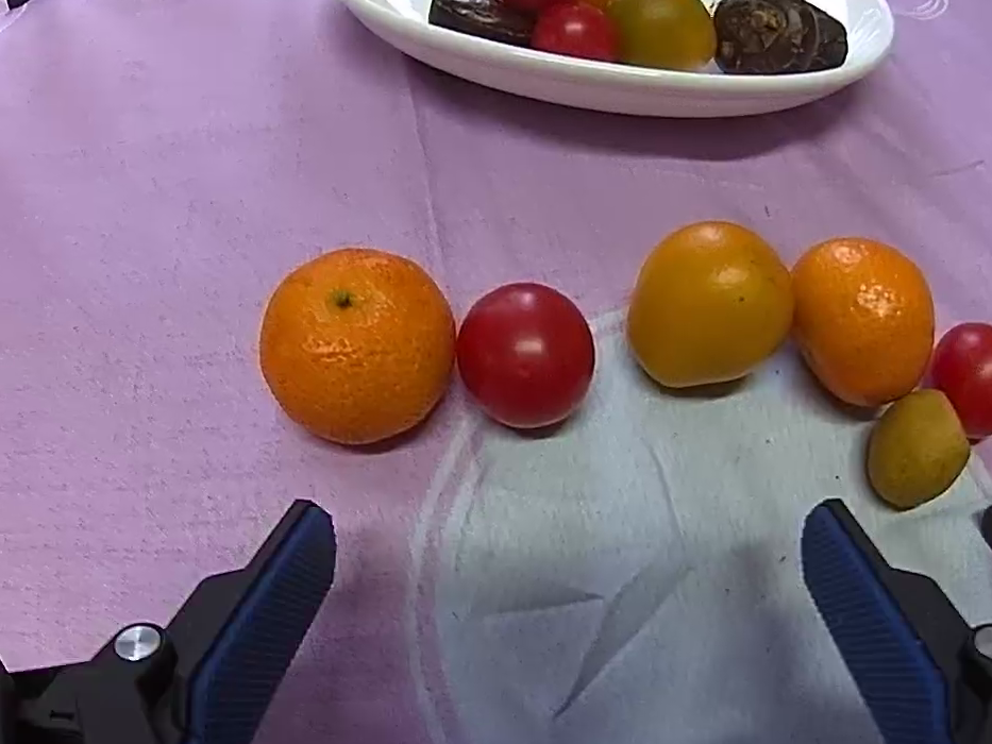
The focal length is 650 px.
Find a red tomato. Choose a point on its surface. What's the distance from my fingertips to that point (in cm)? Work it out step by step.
Where the fingertips would meet: pixel (564, 506), depth ≈ 13.1 cm
Red tomato: pixel (525, 343), depth ≈ 13.6 cm
Forward = object depth − fingertip depth = 13.6 − 13.1 = 0.5 cm
Right of the fingertips ≈ -0.8 cm
Down from the fingertips ≈ -3.3 cm
Distance = √(forward² + right² + down²) = √(0.5² + (-0.8)² + (-3.3)²) = 3.4 cm
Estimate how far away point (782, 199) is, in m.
0.206
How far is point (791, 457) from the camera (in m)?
0.152
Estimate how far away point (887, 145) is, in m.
0.233
